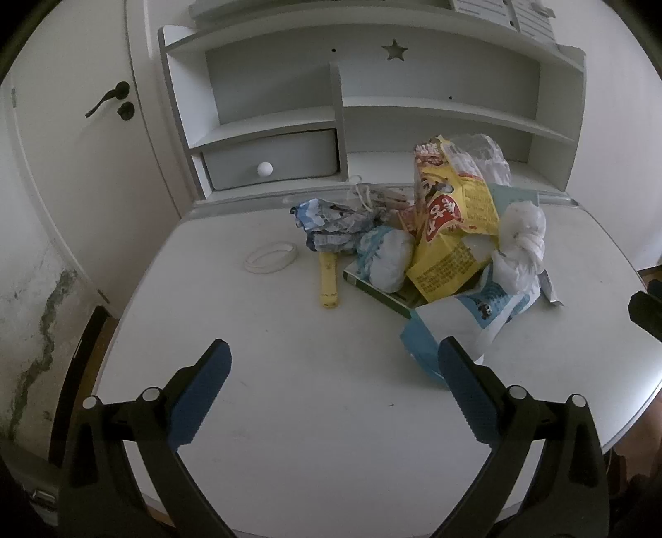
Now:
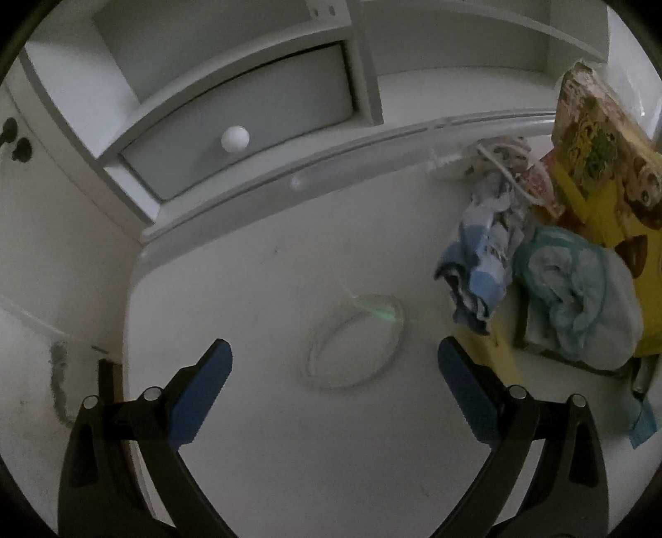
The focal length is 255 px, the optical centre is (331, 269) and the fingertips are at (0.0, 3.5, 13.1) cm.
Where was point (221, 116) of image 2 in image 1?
[262, 154]
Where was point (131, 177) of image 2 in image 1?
[203, 168]
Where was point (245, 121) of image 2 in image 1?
[273, 161]
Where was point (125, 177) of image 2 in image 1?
[199, 167]
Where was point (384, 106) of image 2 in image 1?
[350, 171]
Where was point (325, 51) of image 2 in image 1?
[322, 132]
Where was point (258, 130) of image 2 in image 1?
[278, 168]
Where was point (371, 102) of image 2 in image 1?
[342, 167]
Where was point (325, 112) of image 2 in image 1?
[318, 168]
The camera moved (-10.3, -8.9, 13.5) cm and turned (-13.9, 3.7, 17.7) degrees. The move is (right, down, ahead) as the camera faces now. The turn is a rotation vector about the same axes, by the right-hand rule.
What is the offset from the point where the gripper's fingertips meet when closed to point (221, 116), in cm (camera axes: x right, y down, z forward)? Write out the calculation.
Same point in image 1: (262, 154)
Lens distortion: large, but it mostly cancels out here
With the camera's turn undone = (262, 154) rotated by (13.9, -3.7, -17.7) degrees = (184, 101)
Parallax in x = 184 - 221 = -37 px
Pixels from centre = 184 - 331 = -147 px
Depth = (focal length * move right - pixels from centre * move ahead) / parallax = (255 * (-10.3) - (-147) * 13.5) / (-37) = (-2626.5 - (-1984.5)) / (-37) = -642 / (-37) = 17.4 cm
Right of the camera ≈ -9.5 cm
Down from the camera ≈ -13.1 cm
Offset = (right, down, depth) - fingertips = (-9.5, -13.1, 17.4) - (0.0, 3.5, 13.1) = (-9.5, -16.6, 4.3) cm
Between the fingers? no
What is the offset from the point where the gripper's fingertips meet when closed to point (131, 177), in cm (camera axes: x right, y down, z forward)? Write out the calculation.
Same point in image 1: (203, 168)
Lens distortion: too large to triangulate
Depth ≈ 18.3 cm
Right of the camera ≈ -20.0 cm
Down from the camera ≈ -9.1 cm
Offset = (right, down, depth) - fingertips = (-20.0, -9.1, 18.3) - (0.0, 3.5, 13.1) = (-20.0, -12.6, 5.2) cm
Between the fingers? no
